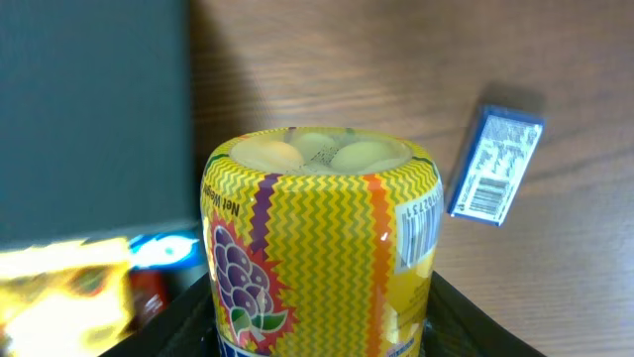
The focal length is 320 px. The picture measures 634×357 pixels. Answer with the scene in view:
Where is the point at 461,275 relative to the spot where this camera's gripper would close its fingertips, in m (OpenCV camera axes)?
(0.121, 0.046, 0.168)

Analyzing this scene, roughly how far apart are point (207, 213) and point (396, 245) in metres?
0.04

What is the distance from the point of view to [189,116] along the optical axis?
20.0cm

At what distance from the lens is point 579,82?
211 millimetres

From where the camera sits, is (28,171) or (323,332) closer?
(323,332)

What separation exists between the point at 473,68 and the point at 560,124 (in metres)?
0.07

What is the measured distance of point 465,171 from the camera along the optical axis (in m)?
0.22

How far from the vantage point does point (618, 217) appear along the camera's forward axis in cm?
23.4

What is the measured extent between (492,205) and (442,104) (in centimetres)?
7.8

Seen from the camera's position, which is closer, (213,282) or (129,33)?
(213,282)

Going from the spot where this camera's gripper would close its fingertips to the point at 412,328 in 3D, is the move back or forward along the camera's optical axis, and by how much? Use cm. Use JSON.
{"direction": "back", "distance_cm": 2.2}

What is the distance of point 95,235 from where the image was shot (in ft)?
0.63

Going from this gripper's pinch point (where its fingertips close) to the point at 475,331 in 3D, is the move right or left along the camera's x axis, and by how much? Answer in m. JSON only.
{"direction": "right", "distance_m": 0.033}

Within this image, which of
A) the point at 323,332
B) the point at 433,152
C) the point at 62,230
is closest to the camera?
the point at 323,332

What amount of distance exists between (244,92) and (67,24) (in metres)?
0.13

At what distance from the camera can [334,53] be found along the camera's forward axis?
8.74 inches

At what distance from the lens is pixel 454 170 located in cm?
23.7

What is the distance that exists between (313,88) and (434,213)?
7.11 inches

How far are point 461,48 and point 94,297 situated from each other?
31.3cm

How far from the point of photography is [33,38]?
0.22 m

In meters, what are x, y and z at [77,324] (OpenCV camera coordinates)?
(-0.175, 0.109, 0.235)

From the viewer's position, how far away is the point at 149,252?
236 millimetres

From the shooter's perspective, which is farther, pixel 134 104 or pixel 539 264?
pixel 539 264

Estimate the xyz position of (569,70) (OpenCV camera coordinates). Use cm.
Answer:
(16.8, -7.0, 20.9)

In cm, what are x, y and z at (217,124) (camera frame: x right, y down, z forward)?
(-7.4, -4.0, 24.6)

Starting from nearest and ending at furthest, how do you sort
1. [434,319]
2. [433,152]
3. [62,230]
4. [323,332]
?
[323,332] → [434,319] → [62,230] → [433,152]

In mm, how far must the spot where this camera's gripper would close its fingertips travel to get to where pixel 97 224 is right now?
164
